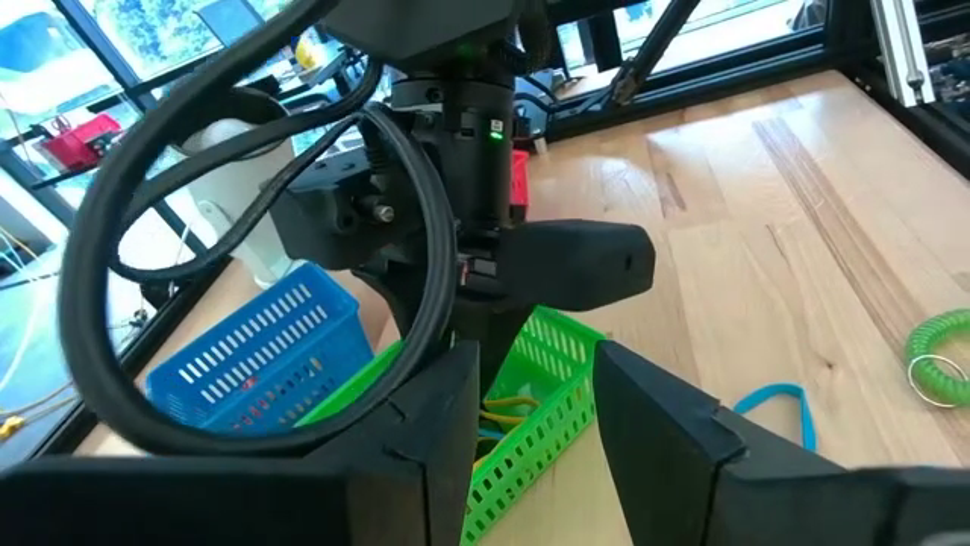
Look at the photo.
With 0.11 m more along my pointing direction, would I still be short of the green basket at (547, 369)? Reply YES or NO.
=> YES
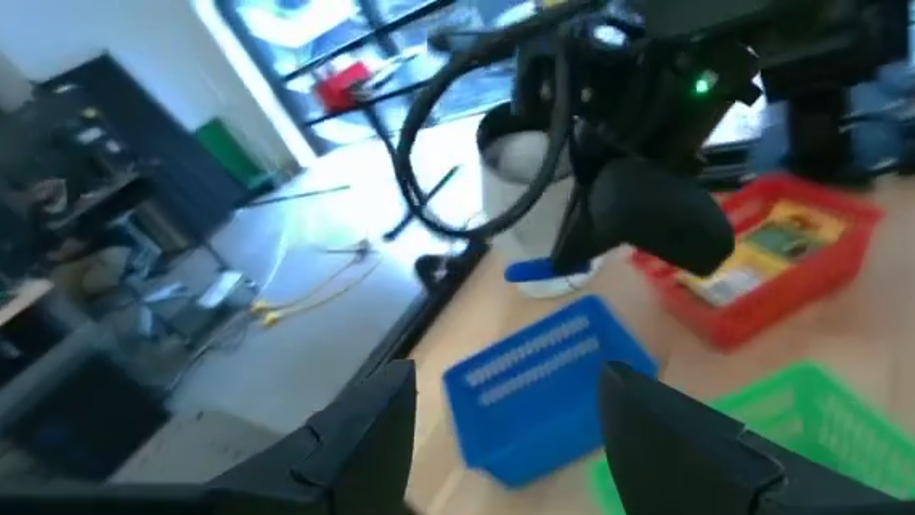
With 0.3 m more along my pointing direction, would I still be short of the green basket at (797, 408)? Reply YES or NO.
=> NO
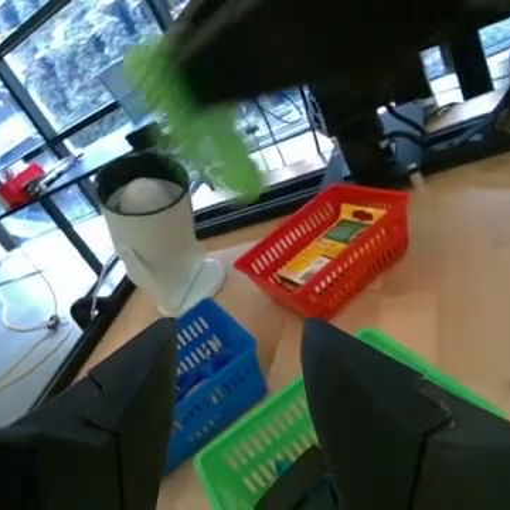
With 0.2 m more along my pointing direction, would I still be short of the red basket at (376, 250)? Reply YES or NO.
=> YES
